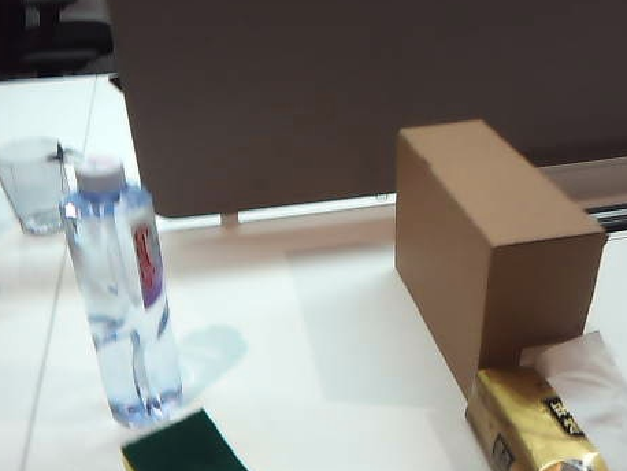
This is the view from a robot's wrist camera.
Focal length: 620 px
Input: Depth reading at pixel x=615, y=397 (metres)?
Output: 0.463 metres
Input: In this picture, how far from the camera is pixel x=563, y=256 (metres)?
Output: 0.460 metres
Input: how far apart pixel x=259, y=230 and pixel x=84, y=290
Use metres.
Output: 0.366 metres
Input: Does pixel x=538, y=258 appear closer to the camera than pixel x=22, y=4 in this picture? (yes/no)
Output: yes
